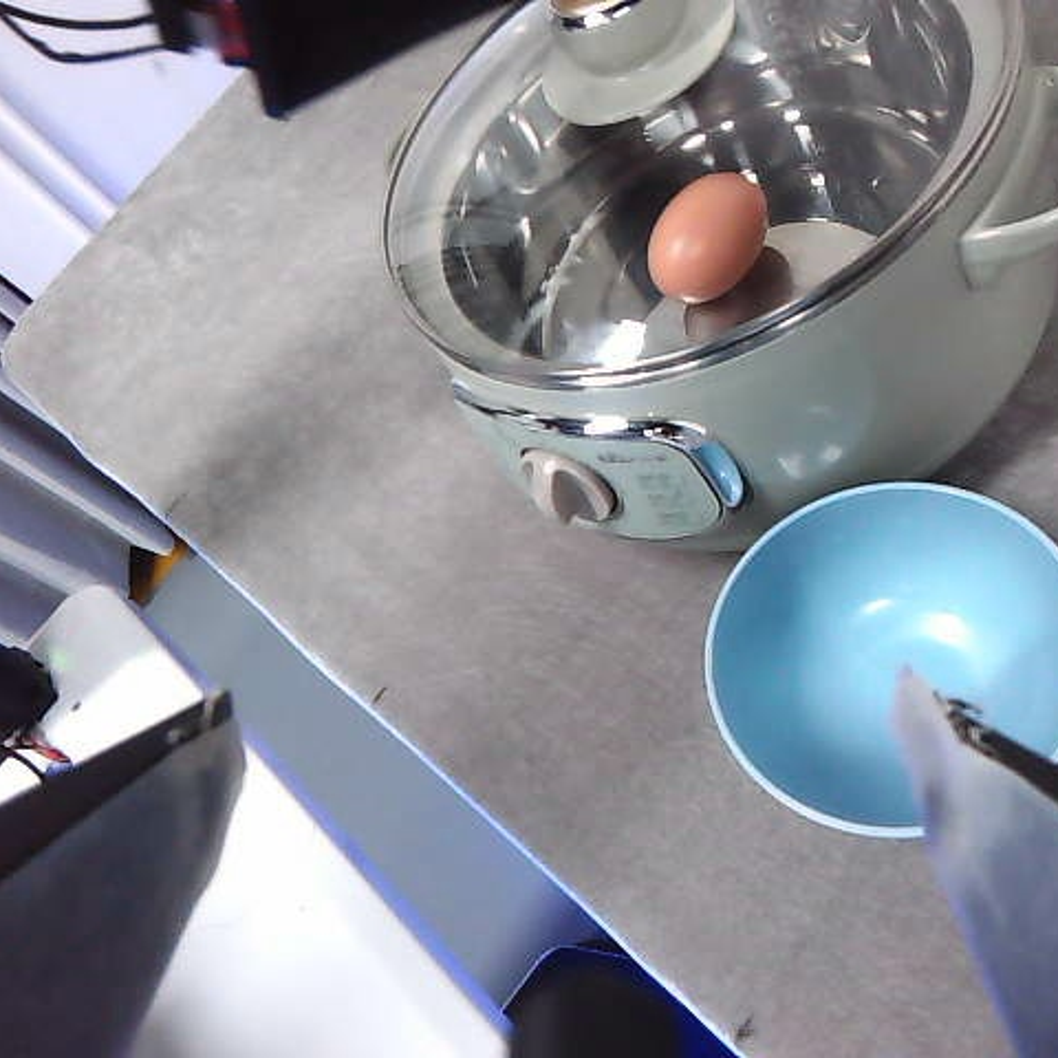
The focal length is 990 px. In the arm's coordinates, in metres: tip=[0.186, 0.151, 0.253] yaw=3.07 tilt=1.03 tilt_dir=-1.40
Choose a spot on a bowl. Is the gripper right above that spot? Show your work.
Bowl: at (880, 578)
Spot straight below the gripper: (857, 1014)
Offset right in the picture ≈ 0.035 m
Offset up in the picture ≈ 0.140 m
Picture right, in the arm's axes = (cos(yaw), sin(yaw)) = (cos(3.07), sin(3.07)) = (-0.997, 0.072)
Picture up, in the arm's axes = (-sin(yaw), cos(yaw)) = (-0.072, -0.997)
Move = offset right · picture right + offset up · picture up = 0.035 · (-0.997, 0.072) + 0.140 · (-0.072, -0.997) = (-0.045, -0.137) m
New position = tip + move = (0.186, 0.151) + (-0.045, -0.137) = (0.141, 0.014) m
Length of the move = √((-0.045)² + (-0.137)²) = 0.144 m
Lined up (within 0.02 m)? 0.144 ≥ 0.02, so no
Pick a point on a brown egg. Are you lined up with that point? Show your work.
Brown egg: at (708, 232)
Spot straight below the gripper: (857, 1014)
Offset right in the picture ≈ -0.001 m
Offset up in the picture ≈ 0.265 m
Picture right, in the arm's axes = (cos(yaw), sin(yaw)) = (cos(3.07), sin(3.07)) = (-0.997, 0.072)
Picture up, in the arm's axes = (-sin(yaw), cos(yaw)) = (-0.072, -0.997)
Move = offset right · picture right + offset up · picture up = -0.001 · (-0.997, 0.072) + 0.265 · (-0.072, -0.997) = (-0.018, -0.264) m
New position = tip + move = (0.186, 0.151) + (-0.018, -0.264) = (0.168, -0.113) m
Length of the move = √((-0.018)² + (-0.264)²) = 0.265 m
Lined up (within 0.02 m)? 0.265 ≥ 0.02, so no
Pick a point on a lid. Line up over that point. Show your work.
Lid: at (856, 109)
Spot straight below the gripper: (857, 1014)
Offset right in the picture ≈ 0.064 m
Offset up in the picture ≈ 0.325 m
Picture right, in the arm's axes = (cos(yaw), sin(yaw)) = (cos(3.07), sin(3.07)) = (-0.997, 0.072)
Picture up, in the arm's axes = (-sin(yaw), cos(yaw)) = (-0.072, -0.997)
Move = offset right · picture right + offset up · picture up = 0.064 · (-0.997, 0.072) + 0.325 · (-0.072, -0.997) = (-0.087, -0.319) m
New position = tip + move = (0.186, 0.151) + (-0.087, -0.319) = (0.099, -0.168) m
Length of the move = √((-0.087)² + (-0.319)²) = 0.331 m
Already lined up (within 0.02 m)? 0.331 ≥ 0.02, so no
